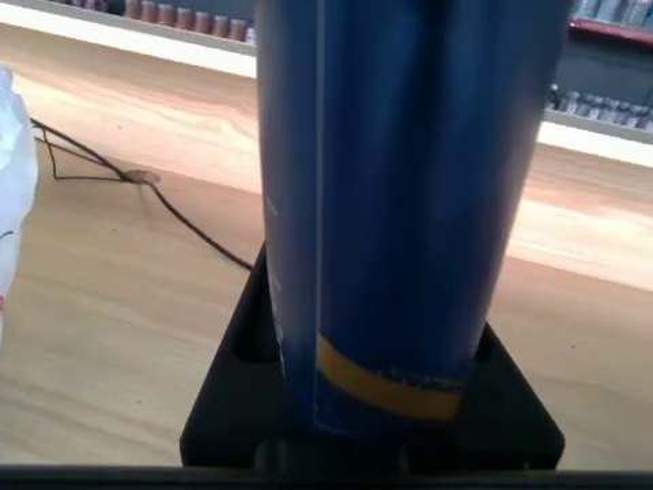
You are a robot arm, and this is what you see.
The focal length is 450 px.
- point-to-point distance the surface at (x=650, y=440)–the surface at (x=577, y=389) (centimetres): 5
- farther from lens, the surface at (x=577, y=389) or the surface at (x=547, y=184): surface at (x=547, y=184)
- closer to viewer the surface at (x=650, y=440) vs the surface at (x=652, y=76): surface at (x=650, y=440)
- viewer distance to the surface at (x=177, y=117) (centimetres): 52
- the surface at (x=55, y=128) z-depth (centimetres): 56
- the surface at (x=614, y=172) depth estimate (centimetres): 43
